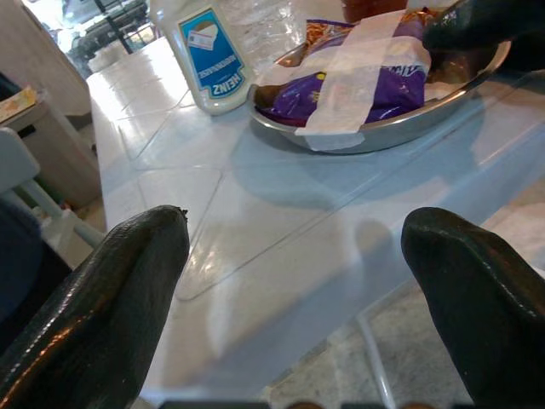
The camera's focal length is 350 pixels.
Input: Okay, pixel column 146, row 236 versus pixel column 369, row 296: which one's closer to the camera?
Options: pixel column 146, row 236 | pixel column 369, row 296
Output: pixel column 146, row 236
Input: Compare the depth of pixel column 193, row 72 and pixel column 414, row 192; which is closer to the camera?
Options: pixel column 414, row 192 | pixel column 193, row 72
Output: pixel column 414, row 192
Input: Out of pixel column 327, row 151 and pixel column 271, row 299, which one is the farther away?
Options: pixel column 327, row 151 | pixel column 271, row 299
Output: pixel column 327, row 151
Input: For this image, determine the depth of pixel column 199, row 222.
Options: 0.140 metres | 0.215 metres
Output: 0.215 metres
